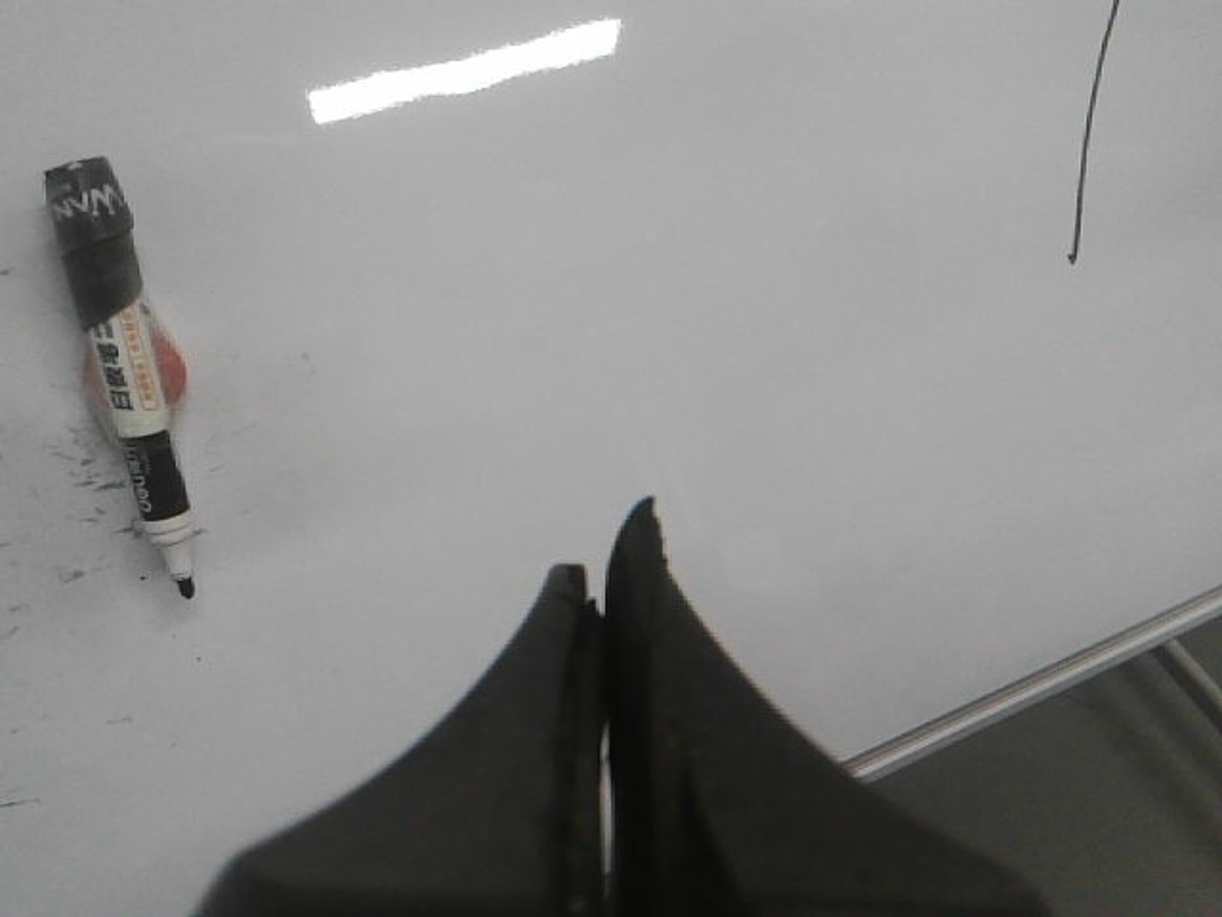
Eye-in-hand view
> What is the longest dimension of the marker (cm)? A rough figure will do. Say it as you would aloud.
fourteen centimetres
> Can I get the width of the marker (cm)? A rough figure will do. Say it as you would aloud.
two centimetres
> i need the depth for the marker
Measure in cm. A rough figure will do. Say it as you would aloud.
twenty-seven centimetres
